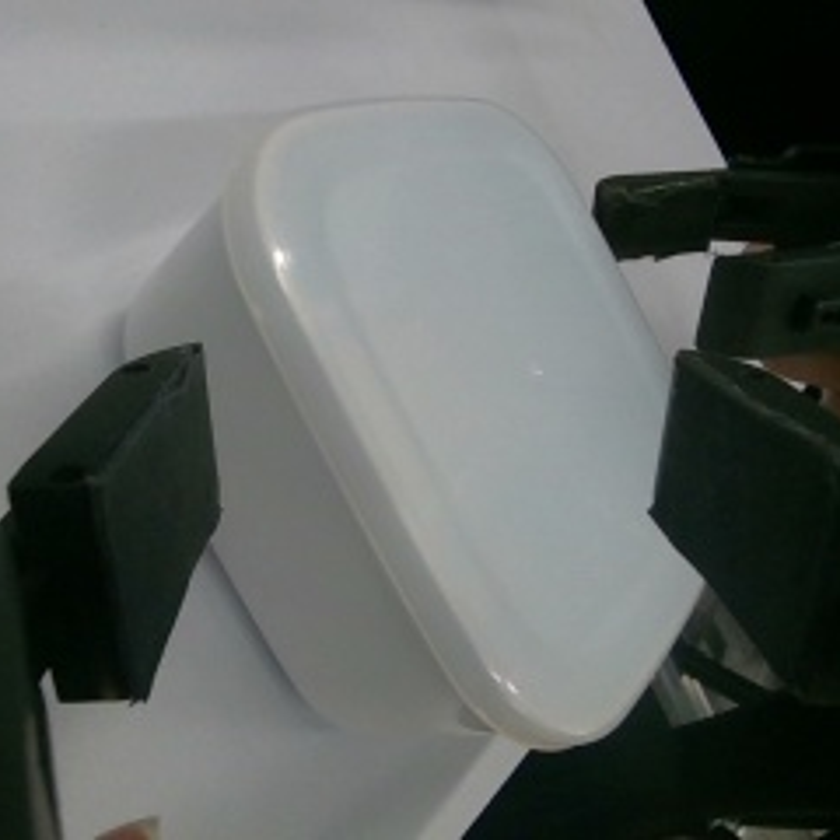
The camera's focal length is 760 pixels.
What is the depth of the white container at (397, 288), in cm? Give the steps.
Actual span ≈ 11.7 cm
Opposite edges: (274, 136), (590, 740)
Span in the image = √((590 − 274)² + (740 − 136)²) = 682 px
Distance = focal length × actual span ÷ span in the image = 760 × 11.7 ÷ 682 = 13.0 cm
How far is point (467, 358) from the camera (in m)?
0.14
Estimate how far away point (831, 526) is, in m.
0.07
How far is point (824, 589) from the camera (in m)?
0.07
